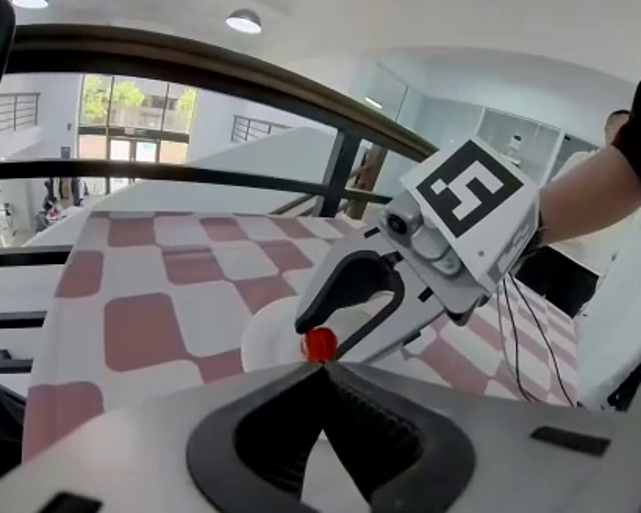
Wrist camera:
The surface at [507, 96] and the surface at [211, 199] are 373.4 centimeters apart.
The surface at [244, 249] is at a depth of 33.4 centimeters.
Of the surface at [507, 96] and the surface at [515, 297], the camera is closer to the surface at [515, 297].
The picture puts the surface at [408, 227] at a depth of 16.5 centimeters.
From the look of it, the surface at [341, 68] is 300.3 centimeters from the camera.
The estimated depth of the surface at [294, 254] from the camera is 36.8 centimeters.
The surface at [211, 199] sits 176.9 centimeters from the camera.
